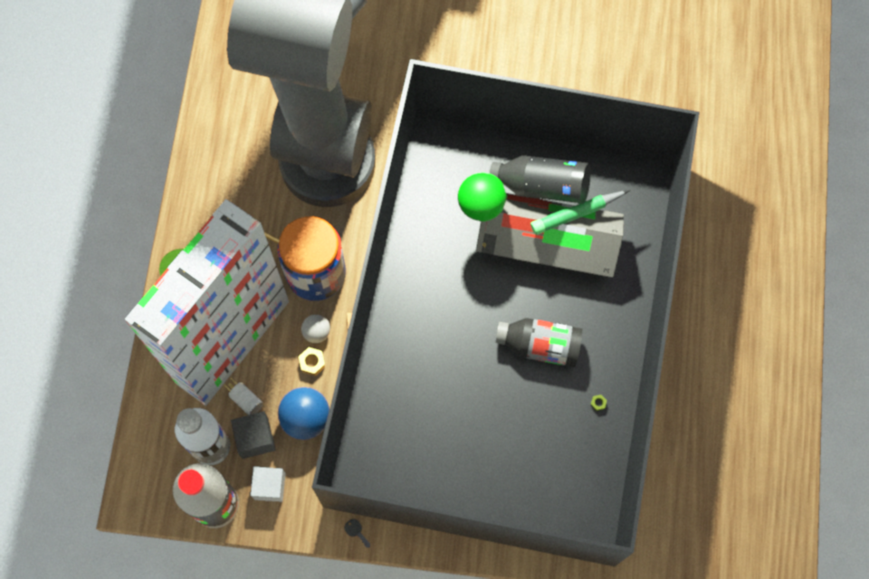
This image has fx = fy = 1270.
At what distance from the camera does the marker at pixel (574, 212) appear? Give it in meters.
Approximately 1.74 m
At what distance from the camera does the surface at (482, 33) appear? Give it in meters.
Approximately 1.95 m
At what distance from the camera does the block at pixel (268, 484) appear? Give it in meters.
Approximately 1.69 m
